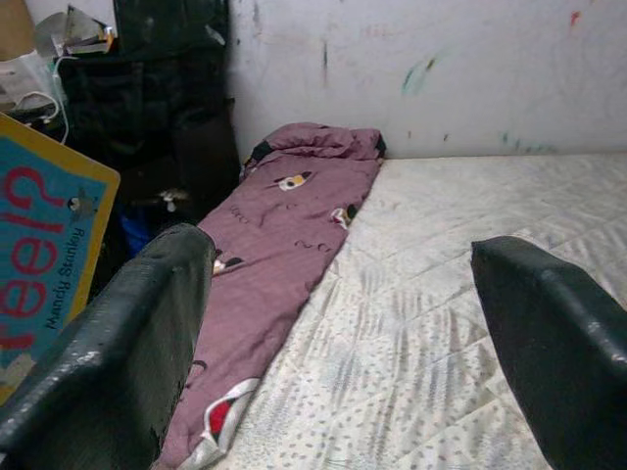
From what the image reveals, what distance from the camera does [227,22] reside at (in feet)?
4.610

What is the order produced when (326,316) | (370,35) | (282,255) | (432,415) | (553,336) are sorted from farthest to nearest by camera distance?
1. (370,35)
2. (282,255)
3. (326,316)
4. (432,415)
5. (553,336)

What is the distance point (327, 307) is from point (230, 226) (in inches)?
17.40

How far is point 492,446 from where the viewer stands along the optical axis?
0.486 m

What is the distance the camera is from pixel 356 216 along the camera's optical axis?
107.8 centimetres

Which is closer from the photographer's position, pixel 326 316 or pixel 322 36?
pixel 326 316

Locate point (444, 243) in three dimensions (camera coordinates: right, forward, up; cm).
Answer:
(29.7, 90.5, -3.0)

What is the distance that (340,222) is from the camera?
1016 millimetres

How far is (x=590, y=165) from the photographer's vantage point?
3.864ft

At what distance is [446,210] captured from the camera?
104.4cm

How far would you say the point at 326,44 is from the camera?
1359mm

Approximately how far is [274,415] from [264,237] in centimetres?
50.5

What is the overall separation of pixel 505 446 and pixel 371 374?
195 mm

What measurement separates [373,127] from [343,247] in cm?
66.2

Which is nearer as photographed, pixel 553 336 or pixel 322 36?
pixel 553 336

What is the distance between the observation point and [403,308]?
0.728 meters

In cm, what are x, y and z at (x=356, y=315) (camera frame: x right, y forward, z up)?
(7.8, 73.0, -15.7)

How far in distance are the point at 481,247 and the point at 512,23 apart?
1.369 m

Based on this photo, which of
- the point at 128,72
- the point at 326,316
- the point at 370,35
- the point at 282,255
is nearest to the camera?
the point at 326,316

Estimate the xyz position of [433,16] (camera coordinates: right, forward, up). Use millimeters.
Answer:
(373, 1234, 668)

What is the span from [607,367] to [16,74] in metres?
1.852

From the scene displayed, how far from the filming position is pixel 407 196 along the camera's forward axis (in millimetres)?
1157

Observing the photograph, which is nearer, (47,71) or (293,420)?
(293,420)
